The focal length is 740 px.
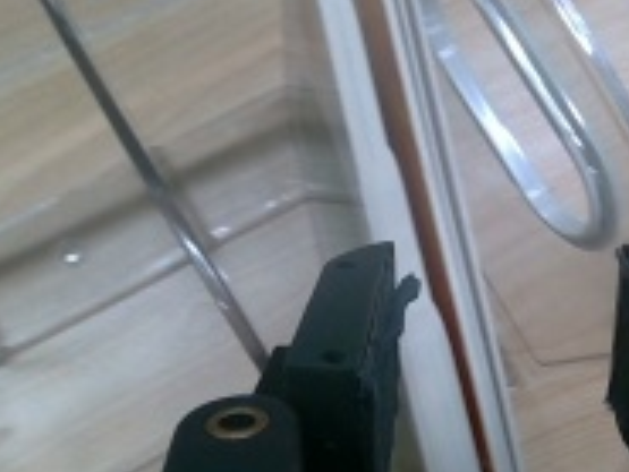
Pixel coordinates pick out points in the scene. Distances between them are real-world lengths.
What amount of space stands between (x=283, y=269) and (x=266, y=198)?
28 millimetres

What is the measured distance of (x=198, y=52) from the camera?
0.966ft

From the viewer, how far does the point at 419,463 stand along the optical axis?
5.28 inches

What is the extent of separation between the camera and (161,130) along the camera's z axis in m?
0.287

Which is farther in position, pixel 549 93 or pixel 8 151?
pixel 8 151

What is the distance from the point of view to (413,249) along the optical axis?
0.140 metres

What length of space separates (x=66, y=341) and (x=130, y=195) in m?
0.056

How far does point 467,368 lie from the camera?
0.441 ft

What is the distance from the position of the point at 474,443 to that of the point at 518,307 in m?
0.147

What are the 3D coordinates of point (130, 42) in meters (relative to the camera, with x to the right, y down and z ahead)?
(-0.066, -0.071, 0.295)

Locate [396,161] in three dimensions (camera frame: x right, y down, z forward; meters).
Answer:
(0.016, -0.014, 0.145)

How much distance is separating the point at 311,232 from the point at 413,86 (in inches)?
5.40

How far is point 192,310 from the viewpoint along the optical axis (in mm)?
272

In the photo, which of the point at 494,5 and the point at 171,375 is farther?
the point at 171,375

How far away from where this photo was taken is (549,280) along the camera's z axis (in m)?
0.274

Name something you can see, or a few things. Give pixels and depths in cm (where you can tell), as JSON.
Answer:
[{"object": "holder", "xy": [5, 195], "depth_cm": 28.2}, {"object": "oval cut-out", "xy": [532, 110]}, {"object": "standing book", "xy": [464, 449], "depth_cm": 13.1}]

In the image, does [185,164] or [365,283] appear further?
[185,164]

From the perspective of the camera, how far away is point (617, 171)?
142 millimetres
